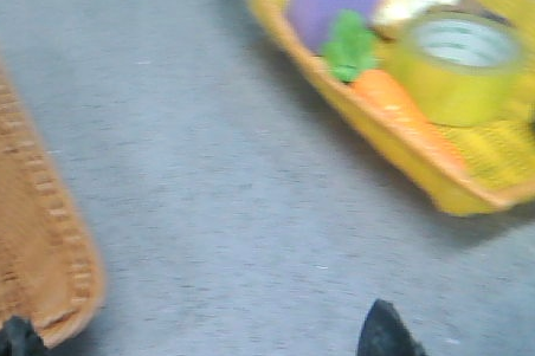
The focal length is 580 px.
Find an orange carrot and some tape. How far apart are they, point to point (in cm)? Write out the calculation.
Orange carrot: pixel (375, 85), depth ≈ 46.9 cm
Tape: pixel (457, 62), depth ≈ 47.7 cm
Difference across the image ≈ 7.1 cm
Depth difference = 47.7 − 46.9 = 0.8 cm
Distance = √(difference across the image² + depth difference²) = √(7.1² + 0.8²) = 7.1 cm
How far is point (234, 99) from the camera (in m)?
0.516
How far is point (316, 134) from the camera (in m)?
0.489
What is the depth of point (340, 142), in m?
0.484
